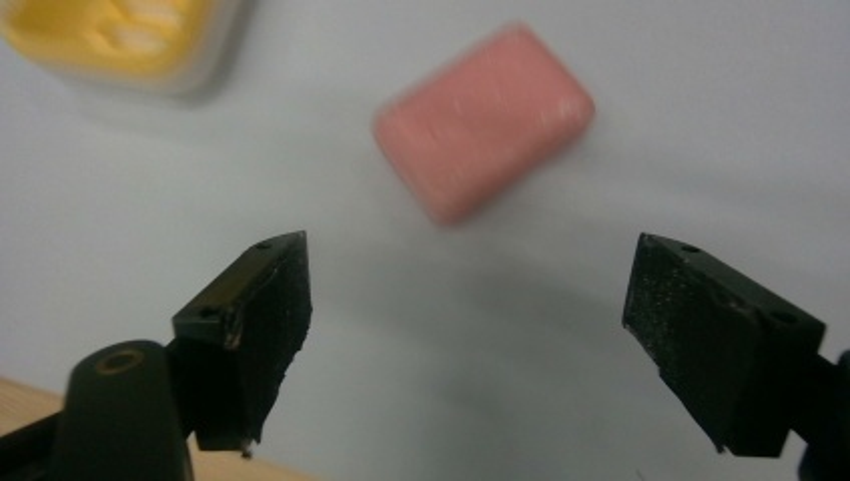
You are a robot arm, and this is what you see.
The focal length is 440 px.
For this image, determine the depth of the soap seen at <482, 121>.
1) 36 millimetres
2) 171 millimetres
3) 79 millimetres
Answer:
2)
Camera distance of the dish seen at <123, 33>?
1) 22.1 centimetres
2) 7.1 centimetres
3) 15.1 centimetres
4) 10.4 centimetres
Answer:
1)
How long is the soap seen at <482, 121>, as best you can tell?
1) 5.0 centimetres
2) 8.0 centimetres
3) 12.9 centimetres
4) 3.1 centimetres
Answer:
2)
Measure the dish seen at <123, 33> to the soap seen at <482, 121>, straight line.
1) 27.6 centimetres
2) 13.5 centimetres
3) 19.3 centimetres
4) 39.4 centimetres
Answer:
3)
